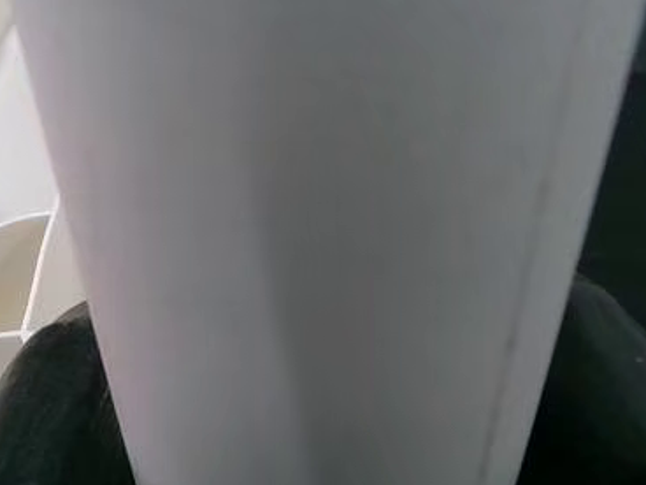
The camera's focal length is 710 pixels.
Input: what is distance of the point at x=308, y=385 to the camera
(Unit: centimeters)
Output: 5.1 centimeters
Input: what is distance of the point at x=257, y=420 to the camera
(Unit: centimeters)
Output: 5.2 centimeters
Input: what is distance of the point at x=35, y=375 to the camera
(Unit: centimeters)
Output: 6.4 centimeters
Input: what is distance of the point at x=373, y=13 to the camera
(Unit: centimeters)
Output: 4.2 centimeters
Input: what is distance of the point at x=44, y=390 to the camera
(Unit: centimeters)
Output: 6.2 centimeters
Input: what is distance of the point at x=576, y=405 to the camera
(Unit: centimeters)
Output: 6.2 centimeters
